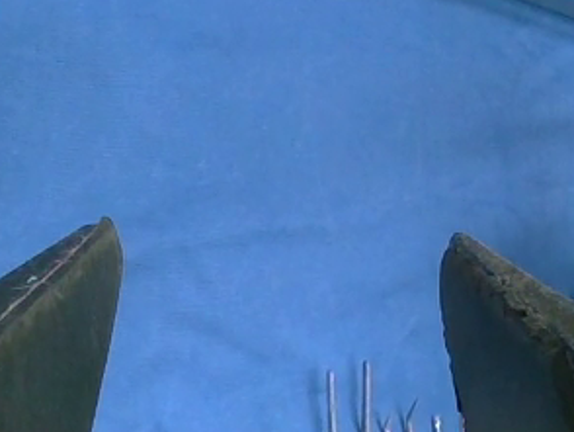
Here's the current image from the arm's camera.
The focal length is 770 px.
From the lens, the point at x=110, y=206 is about 0.286 m away.
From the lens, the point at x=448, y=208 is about 0.363 m away.
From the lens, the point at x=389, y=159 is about 0.346 m away.
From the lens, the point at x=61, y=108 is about 0.275 m away.
